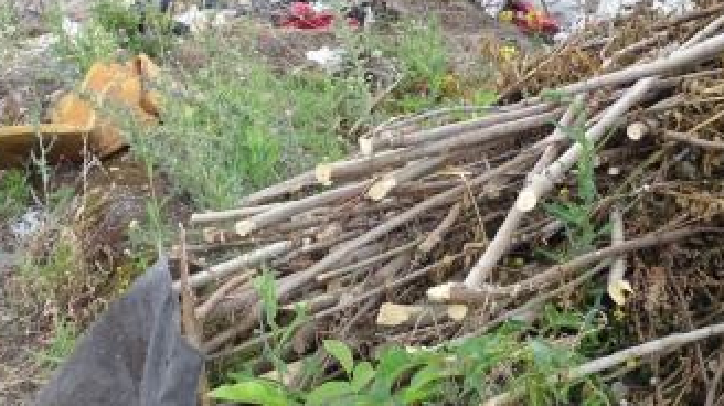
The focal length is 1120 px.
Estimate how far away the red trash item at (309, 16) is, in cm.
703.1
